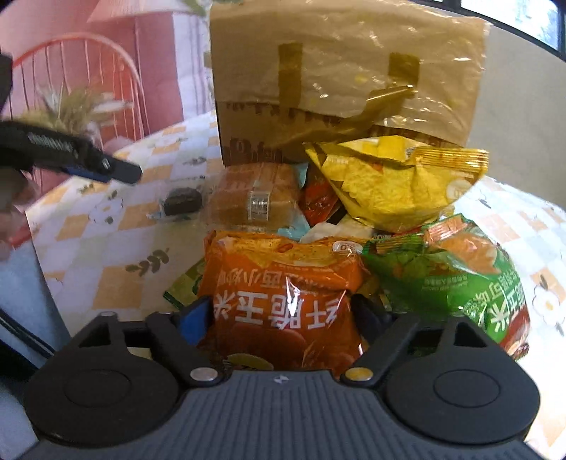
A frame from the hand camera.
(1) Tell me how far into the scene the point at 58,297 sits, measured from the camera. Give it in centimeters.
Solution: 19 centimeters
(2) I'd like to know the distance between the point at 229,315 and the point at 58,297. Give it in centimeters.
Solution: 22 centimeters
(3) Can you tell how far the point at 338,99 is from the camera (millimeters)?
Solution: 220 millimeters
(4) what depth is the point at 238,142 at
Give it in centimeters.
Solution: 32 centimeters
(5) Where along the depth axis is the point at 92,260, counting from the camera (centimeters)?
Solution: 23 centimeters
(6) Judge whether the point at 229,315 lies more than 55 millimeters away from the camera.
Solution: yes
